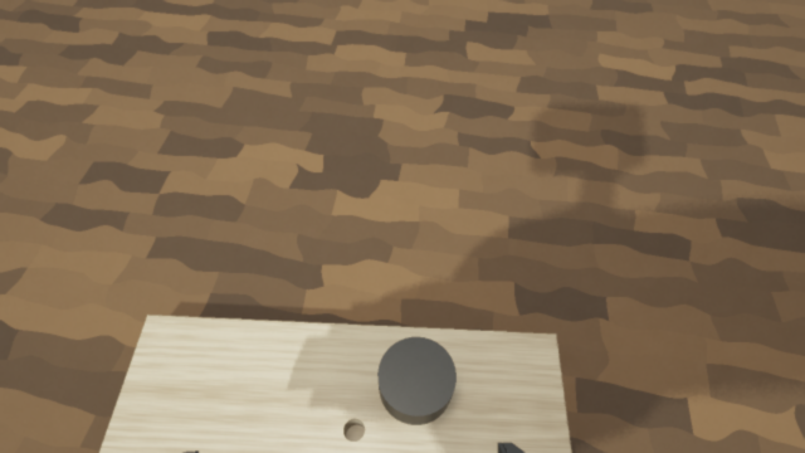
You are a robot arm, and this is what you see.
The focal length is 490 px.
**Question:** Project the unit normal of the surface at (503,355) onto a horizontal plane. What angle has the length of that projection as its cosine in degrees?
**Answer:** 90°.

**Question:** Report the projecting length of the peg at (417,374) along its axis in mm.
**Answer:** 14 millimetres.

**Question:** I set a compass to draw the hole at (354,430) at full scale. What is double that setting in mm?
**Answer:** 7 millimetres.

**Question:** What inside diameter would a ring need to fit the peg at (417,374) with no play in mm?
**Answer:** 25 millimetres.

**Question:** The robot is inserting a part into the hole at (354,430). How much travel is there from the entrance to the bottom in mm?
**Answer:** 10 millimetres.

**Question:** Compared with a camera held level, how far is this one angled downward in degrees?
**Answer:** 57°.

